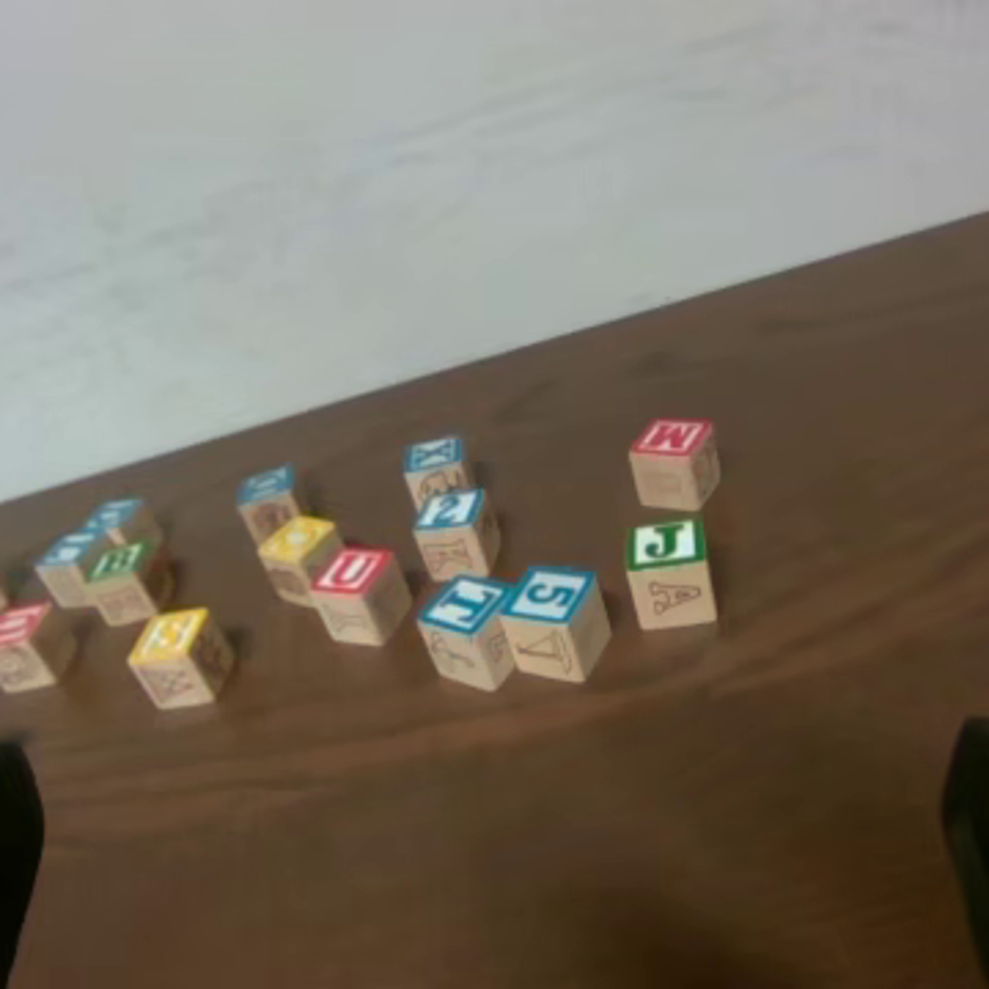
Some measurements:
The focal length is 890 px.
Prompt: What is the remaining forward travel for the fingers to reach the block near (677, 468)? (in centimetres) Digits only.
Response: 29.6

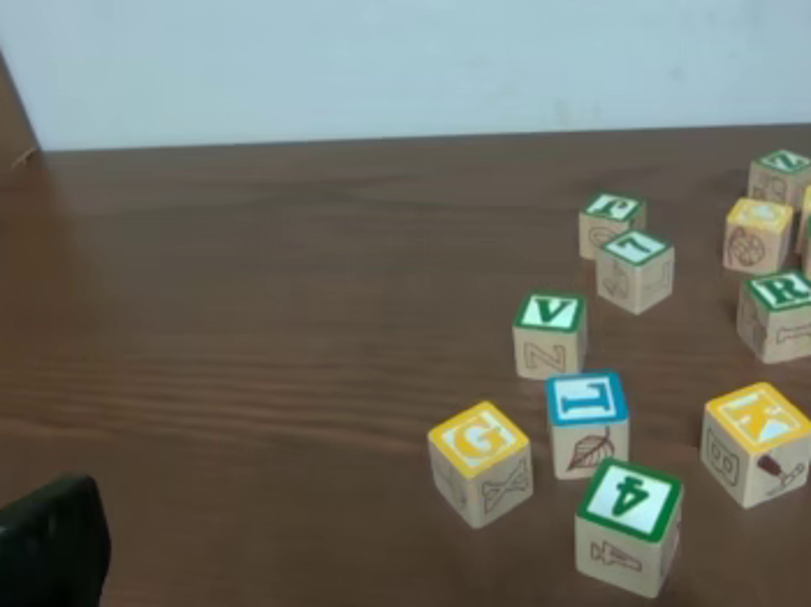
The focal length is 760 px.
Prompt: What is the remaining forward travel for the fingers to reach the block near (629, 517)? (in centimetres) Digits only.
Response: 11.7

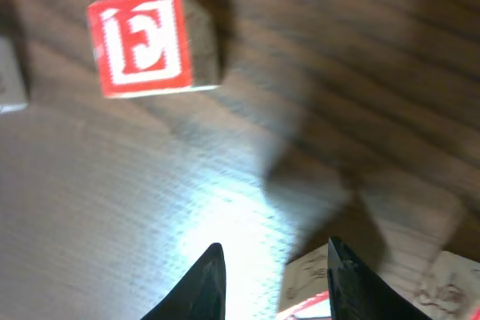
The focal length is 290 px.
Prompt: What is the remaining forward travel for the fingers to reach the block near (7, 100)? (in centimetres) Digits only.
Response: 4.9

